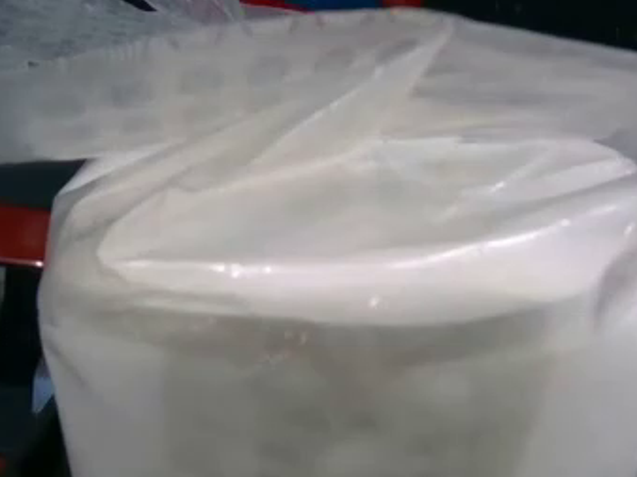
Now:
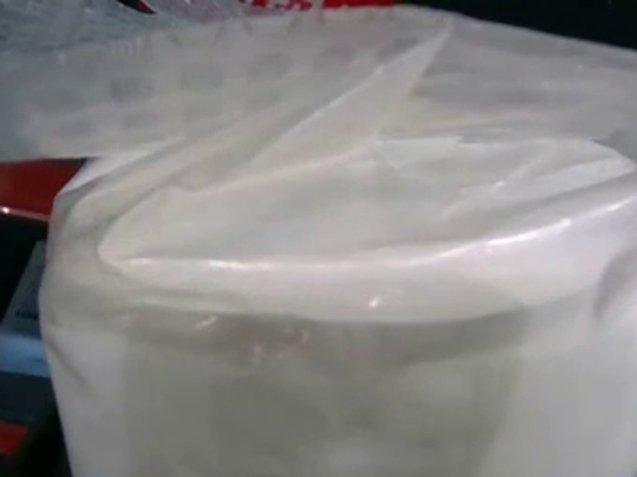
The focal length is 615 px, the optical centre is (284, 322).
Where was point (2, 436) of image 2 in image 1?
hidden
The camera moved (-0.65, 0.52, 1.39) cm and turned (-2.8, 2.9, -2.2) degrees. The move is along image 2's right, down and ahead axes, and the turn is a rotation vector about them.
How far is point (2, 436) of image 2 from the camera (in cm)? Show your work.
In image 1: hidden, so can't triangulate
Depth ≈ 70.6 cm
